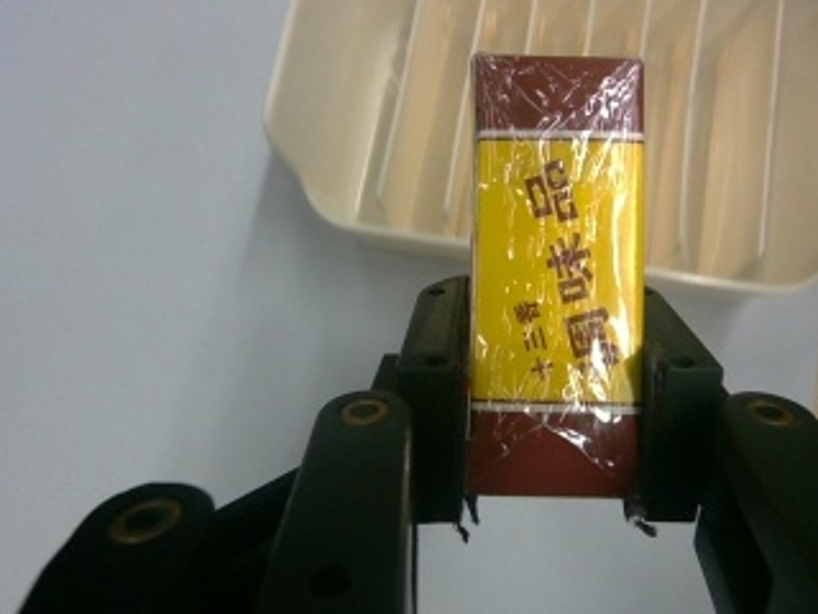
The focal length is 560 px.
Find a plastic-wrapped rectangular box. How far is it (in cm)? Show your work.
Position in the image: (555, 246)
Endpoints: (552, 495), (561, 57)
Apparent size = √((561 − 552)² + (495 − 57)²) = 438 px
Actual size ≈ 6.5 cm
Distance = focal length × actual size / apparent size = 560 × 6.5 / 438 = 8.3 cm
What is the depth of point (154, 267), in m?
0.293
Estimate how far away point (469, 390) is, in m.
0.085
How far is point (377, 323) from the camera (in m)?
0.284
